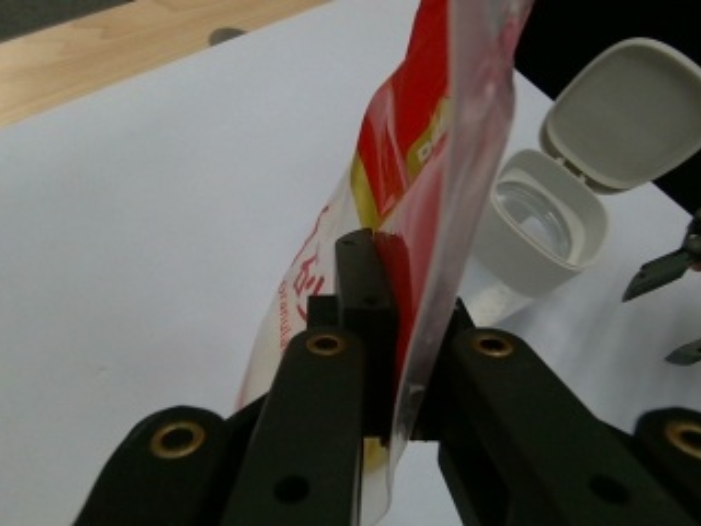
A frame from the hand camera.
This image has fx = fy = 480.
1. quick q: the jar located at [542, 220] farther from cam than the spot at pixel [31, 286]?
Yes.
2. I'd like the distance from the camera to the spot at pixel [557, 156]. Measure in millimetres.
305 mm.
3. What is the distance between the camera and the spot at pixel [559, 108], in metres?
0.292 m.
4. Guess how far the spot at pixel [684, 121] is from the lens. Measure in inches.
10.3 in.
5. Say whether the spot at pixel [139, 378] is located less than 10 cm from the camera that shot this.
No.
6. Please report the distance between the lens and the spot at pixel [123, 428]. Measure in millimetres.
232 mm.
